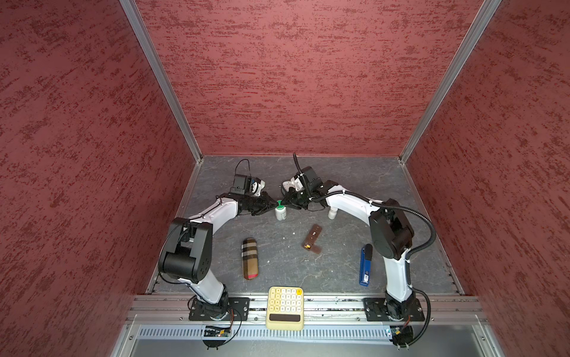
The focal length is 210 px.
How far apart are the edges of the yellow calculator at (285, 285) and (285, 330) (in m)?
0.13
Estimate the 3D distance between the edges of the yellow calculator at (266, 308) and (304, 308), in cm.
12.9
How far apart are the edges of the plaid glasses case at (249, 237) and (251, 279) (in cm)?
16.2
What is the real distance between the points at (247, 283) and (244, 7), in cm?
97.9
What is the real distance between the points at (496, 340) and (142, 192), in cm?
133.6
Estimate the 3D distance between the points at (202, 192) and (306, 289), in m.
0.68
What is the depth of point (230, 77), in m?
0.92
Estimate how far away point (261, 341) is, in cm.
70.4
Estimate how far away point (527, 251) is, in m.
0.61
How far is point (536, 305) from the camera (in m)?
0.59
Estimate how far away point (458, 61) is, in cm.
83.5
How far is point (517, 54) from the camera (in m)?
0.65
